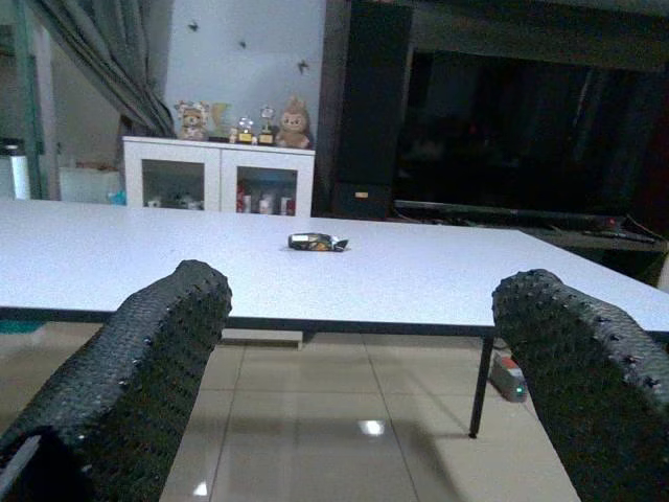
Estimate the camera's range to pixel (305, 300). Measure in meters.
0.60 m
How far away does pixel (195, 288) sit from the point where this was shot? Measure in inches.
3 in
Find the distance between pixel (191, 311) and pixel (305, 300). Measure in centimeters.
53 cm
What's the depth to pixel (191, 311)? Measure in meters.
0.08 m
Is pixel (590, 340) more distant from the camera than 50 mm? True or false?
True
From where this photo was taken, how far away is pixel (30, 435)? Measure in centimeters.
5 cm
